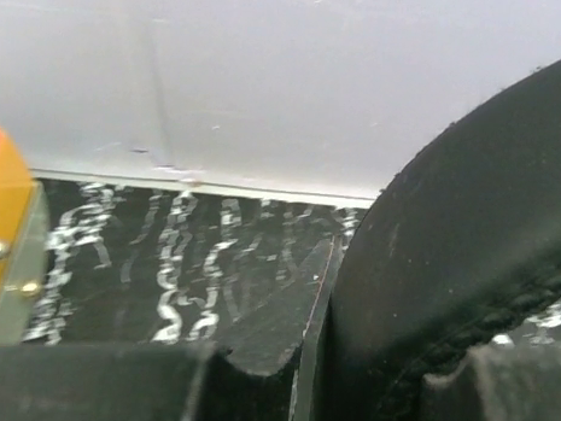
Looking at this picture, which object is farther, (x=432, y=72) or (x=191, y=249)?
(x=191, y=249)

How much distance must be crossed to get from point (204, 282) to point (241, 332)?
1.848 ft

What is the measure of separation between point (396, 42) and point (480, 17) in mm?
90

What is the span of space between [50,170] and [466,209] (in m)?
0.74

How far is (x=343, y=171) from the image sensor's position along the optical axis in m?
0.70

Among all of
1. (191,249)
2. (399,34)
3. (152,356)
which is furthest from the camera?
(191,249)

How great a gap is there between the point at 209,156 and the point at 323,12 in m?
0.26

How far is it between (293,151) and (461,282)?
2.058 ft

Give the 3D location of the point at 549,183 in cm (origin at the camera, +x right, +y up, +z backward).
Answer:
(3.2, 0.3, -5.8)

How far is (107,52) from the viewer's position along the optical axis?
0.59 m

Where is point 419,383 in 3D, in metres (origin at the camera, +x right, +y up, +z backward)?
(0.017, -0.022, -0.064)

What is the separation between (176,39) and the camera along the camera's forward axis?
56.9 cm

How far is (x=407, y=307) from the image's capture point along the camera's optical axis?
6.7cm

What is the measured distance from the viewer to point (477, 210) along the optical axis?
65 millimetres

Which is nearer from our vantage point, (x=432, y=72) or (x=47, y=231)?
(x=432, y=72)

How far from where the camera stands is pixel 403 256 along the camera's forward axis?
0.07 m

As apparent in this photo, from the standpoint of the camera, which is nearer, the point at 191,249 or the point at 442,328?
the point at 442,328

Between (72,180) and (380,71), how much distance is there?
0.42 m

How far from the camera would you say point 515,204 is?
60 mm

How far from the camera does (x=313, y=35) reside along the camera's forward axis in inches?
21.41

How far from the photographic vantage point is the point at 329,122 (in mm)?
638

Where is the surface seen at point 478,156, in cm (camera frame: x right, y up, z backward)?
(2.8, 0.8, -7.0)

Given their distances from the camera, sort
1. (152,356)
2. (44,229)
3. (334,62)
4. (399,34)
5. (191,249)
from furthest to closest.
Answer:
(191,249) → (44,229) → (334,62) → (399,34) → (152,356)
